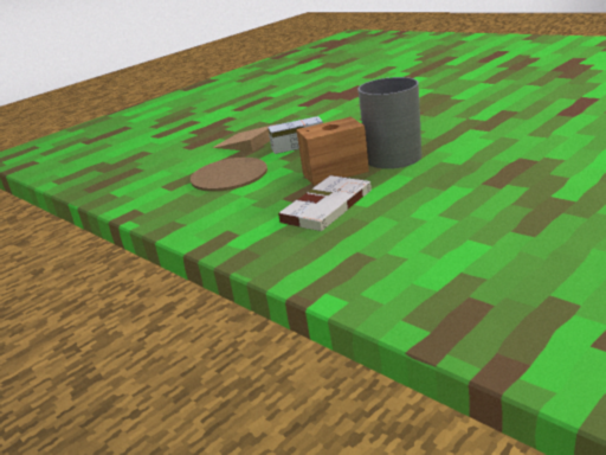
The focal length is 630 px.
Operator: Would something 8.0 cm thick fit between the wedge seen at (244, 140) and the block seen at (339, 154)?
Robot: yep
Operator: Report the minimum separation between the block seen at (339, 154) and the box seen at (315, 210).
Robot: 0.9 cm
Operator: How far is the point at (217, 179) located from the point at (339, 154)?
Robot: 14.7 cm
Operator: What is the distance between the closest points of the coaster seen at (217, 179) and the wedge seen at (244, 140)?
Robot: 2.8 cm
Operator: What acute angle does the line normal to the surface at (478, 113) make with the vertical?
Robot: 0°
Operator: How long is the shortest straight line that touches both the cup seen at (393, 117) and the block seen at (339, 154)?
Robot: 0.7 cm
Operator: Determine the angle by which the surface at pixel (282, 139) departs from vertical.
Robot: 0°
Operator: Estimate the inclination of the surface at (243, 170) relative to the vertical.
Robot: 90°
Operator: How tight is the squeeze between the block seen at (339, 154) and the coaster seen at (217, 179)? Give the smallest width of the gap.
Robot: 4.6 cm
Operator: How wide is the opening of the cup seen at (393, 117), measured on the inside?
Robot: 6.1 cm
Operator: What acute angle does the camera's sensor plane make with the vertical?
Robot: 27°
